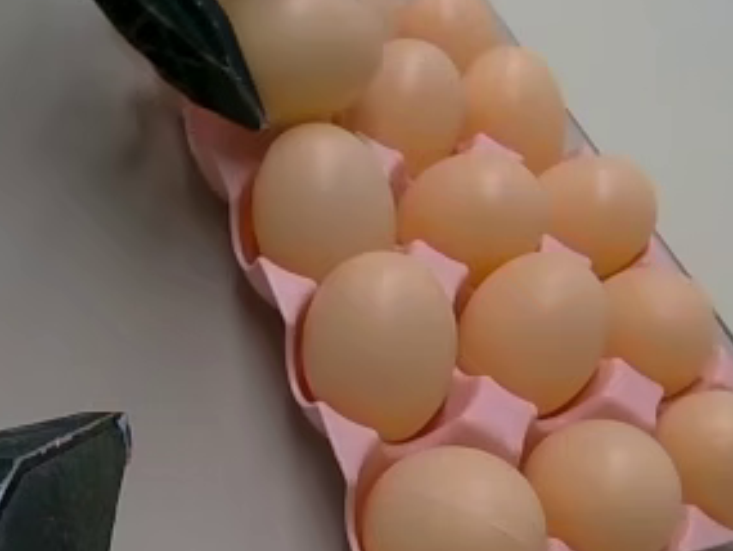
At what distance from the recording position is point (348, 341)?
0.246m

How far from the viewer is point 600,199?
32.2cm

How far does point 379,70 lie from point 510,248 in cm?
7.4

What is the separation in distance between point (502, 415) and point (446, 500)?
1.59 inches

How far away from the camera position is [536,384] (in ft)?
0.872

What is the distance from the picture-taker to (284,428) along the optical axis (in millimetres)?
270

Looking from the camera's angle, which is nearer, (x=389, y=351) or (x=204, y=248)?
(x=389, y=351)

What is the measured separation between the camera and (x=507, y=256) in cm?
29.1

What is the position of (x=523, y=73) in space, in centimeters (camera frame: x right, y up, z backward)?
(5.4, 6.9, -36.2)

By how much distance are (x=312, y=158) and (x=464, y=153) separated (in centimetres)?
5.2

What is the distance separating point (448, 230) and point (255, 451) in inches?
3.28

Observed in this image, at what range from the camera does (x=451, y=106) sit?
33.6 centimetres

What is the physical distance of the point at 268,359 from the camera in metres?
0.286

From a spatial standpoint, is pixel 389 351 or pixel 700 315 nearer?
pixel 389 351

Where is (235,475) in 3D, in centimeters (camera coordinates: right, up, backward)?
(-3.3, -5.0, -25.3)

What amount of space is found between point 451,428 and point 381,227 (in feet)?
0.207

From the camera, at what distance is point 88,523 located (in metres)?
0.090

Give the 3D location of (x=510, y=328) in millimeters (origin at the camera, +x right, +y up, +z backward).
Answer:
(38, -14, -268)

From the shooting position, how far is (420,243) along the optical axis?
288 mm
